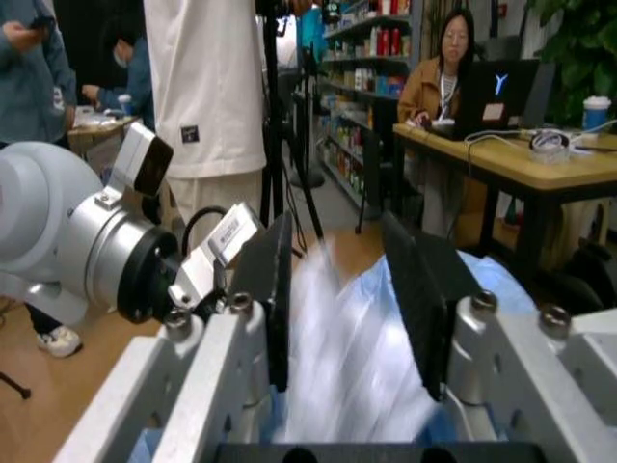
1. Is the distance from the camera to pixel 352,102 smaller than the distance from the camera to pixel 437,123? Answer yes or no.
No
2. What depth does the camera see pixel 450,162 at?
1.35 m
3. Depth comparison between pixel 384,152 and pixel 93,378: which is farther?
Pixel 384,152
4. How far into the scene is pixel 41,354, counting from the camera?
1.61 m
5. Distance of pixel 352,102 relative to pixel 384,152?
1.70 m
6. what depth is pixel 356,106 at
3.37 m
7. How far apart are pixel 437,123 and pixel 356,106 in real space, point to point?
1.80 m
